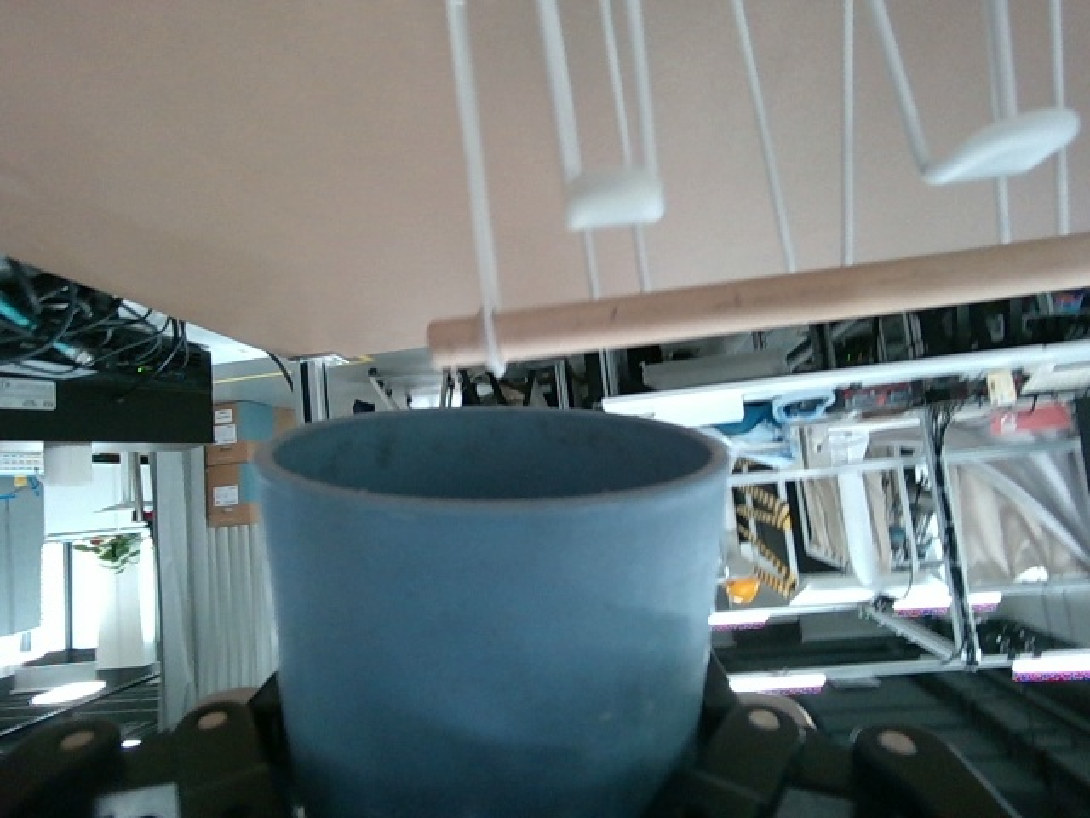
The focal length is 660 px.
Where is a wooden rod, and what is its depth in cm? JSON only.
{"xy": [765, 307], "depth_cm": 17.1}
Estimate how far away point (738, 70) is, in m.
0.360
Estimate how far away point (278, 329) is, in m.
0.756
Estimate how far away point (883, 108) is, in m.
0.414
